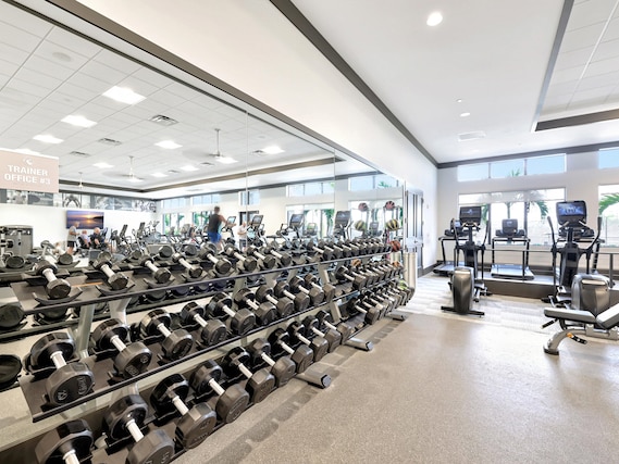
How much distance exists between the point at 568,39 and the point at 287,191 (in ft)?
13.7

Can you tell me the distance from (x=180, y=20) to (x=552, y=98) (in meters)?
6.88

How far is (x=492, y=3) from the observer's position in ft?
10.2

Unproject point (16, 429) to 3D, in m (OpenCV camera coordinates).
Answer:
(-1.95, 1.32, 1.84)

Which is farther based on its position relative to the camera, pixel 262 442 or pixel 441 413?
pixel 441 413

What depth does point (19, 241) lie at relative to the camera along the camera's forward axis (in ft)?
4.64

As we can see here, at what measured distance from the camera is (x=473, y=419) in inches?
84.2

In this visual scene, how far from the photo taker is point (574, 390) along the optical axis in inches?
101

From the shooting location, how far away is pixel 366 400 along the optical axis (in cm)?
235

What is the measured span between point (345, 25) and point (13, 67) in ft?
10.3

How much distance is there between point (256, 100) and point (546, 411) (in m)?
3.36

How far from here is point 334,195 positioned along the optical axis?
408cm

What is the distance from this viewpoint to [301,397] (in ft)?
7.83

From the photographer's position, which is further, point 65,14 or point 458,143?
point 458,143

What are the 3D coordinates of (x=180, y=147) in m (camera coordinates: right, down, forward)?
(-1.16, -0.76, 2.53)

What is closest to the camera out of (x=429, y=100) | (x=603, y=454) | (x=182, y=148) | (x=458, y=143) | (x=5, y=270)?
(x=5, y=270)

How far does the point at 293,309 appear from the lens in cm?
242

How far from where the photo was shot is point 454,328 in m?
4.16

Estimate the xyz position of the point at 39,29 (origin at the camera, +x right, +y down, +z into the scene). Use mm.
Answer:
(-1465, -1097, 1503)

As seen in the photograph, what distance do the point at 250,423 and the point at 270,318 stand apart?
28.7 inches

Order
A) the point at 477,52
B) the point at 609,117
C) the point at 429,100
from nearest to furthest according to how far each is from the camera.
the point at 477,52, the point at 429,100, the point at 609,117

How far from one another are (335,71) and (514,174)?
787 centimetres
